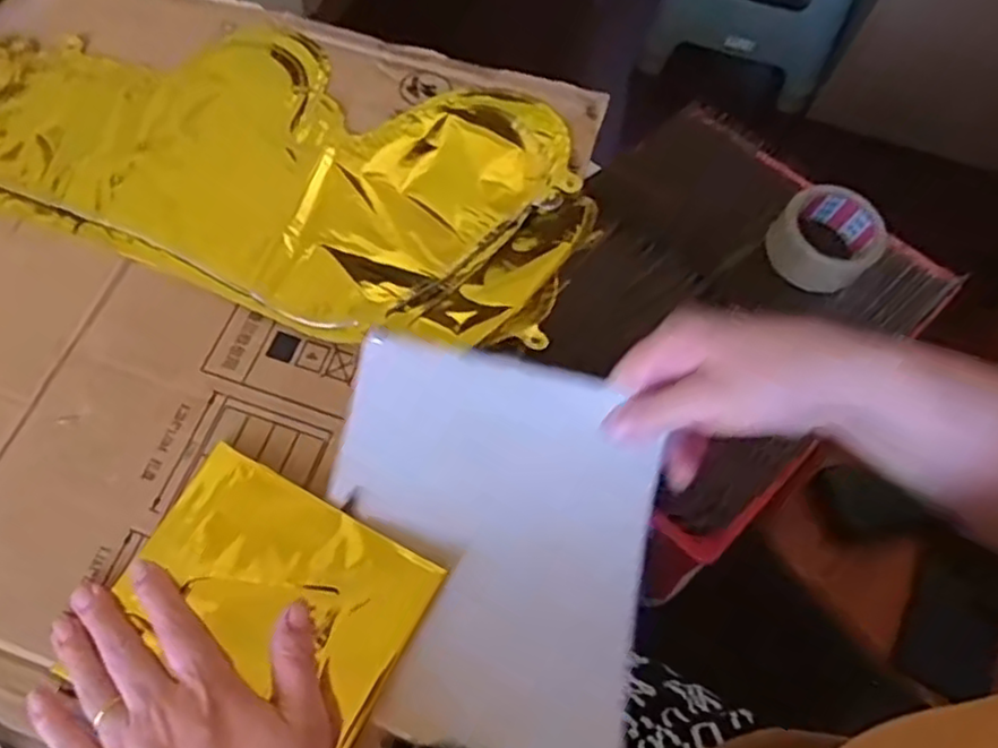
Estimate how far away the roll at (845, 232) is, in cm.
76.6
